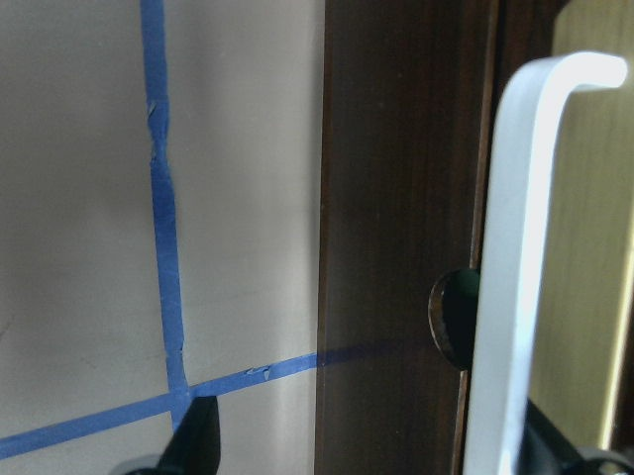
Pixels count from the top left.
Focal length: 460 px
Operator: need to line up on the white handle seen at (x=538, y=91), how much each way
I need it in mm. Tell me briefly.
Robot: 37mm right and 97mm up.
